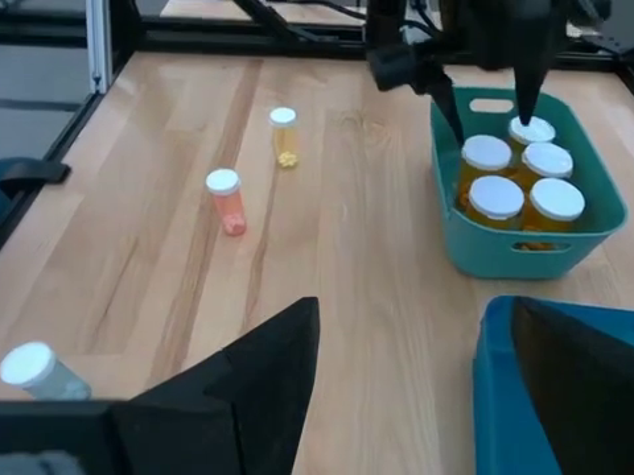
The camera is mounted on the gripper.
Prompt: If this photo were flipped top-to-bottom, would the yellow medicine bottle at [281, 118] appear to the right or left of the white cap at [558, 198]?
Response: Left

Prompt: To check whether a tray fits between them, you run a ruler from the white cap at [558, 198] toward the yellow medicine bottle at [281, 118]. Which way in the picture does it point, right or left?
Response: Left

